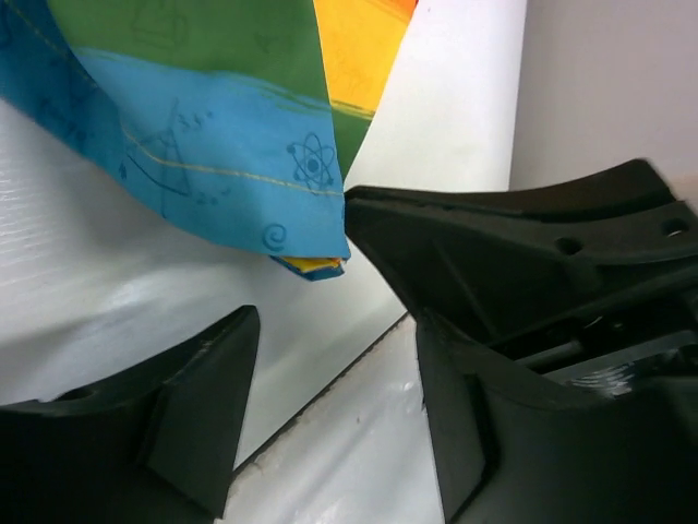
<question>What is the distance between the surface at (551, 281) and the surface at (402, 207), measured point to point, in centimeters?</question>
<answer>Just about 6.3 centimeters.</answer>
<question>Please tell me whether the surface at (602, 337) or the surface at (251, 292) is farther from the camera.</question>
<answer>The more distant is the surface at (251, 292).</answer>
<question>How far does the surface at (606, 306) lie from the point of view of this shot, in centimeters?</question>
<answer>Roughly 15.9 centimeters from the viewpoint.</answer>
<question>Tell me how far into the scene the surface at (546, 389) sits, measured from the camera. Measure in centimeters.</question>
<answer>About 7.4 centimeters from the camera.</answer>
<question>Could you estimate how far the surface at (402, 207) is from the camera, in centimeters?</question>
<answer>That's 16.0 centimeters.</answer>
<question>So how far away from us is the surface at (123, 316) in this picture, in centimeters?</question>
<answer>Its depth is about 15.0 centimeters.</answer>
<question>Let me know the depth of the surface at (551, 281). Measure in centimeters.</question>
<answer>It's roughly 16.0 centimeters from the lens.</answer>
